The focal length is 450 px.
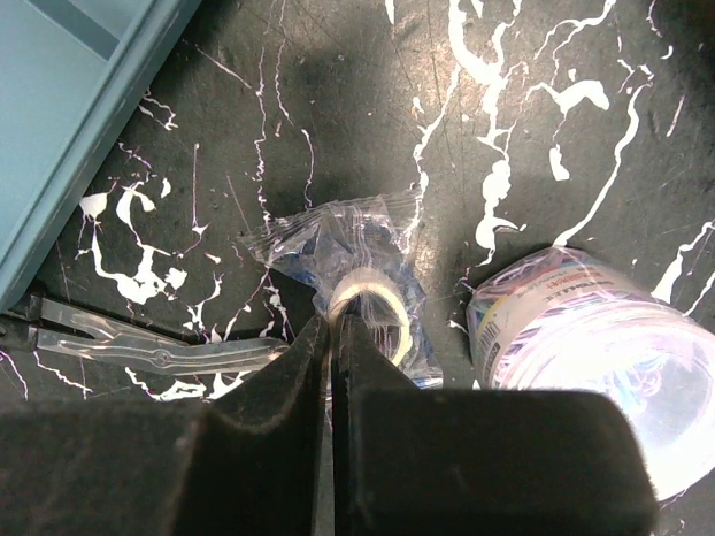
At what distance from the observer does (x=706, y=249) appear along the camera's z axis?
151 mm

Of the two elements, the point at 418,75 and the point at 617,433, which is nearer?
the point at 617,433

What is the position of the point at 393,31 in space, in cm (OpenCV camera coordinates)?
(1.0, -6.5, 12.5)

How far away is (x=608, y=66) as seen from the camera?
12.9 cm

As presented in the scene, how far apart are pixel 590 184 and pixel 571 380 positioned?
0.220 feet

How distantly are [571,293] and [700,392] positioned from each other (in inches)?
1.57

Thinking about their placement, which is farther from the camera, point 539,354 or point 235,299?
point 235,299

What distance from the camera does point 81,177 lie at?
11.5 centimetres

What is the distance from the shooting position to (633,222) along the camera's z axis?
0.147 m

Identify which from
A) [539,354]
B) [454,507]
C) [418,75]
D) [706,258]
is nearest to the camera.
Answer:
[454,507]

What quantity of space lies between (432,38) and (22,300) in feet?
0.507

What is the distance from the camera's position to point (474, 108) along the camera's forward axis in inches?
5.24

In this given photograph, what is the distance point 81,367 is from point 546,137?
0.588 ft

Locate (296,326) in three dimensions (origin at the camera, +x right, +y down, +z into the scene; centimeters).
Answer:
(-2.2, 2.1, 16.0)

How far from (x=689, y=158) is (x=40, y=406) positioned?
0.171 m

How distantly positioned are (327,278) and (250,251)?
2.7 cm

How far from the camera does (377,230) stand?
14.7cm

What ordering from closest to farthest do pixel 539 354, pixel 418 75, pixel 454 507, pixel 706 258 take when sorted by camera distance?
pixel 454 507 → pixel 539 354 → pixel 418 75 → pixel 706 258

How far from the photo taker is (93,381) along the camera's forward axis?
0.551 ft

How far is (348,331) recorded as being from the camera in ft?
0.402

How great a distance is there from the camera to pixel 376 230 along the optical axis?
0.482 ft

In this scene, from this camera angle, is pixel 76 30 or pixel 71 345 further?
pixel 71 345

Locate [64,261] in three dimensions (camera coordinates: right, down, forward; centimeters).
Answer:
(-9.7, -0.2, 14.9)
